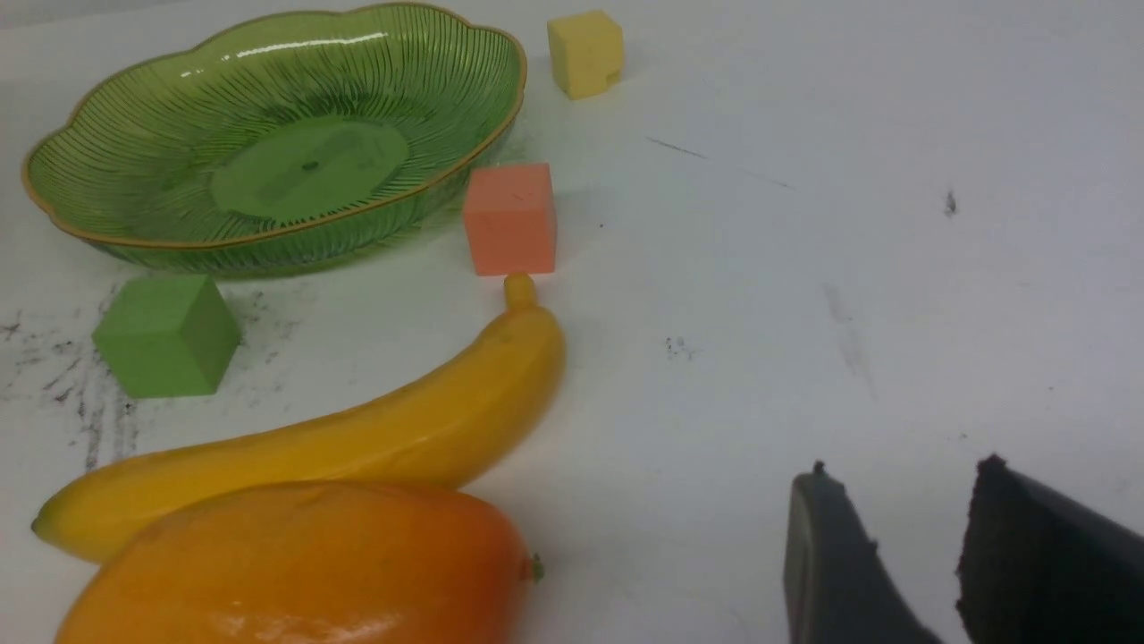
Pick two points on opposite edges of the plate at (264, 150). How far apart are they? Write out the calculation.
Real span ≈ 23.4 cm
Edge pixels: (49, 216), (525, 65)
Span in pixels = √((525 - 49)² + (216 - 65)²) = 499 px
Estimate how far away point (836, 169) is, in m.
0.41
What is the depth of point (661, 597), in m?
0.24
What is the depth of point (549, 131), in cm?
45.7
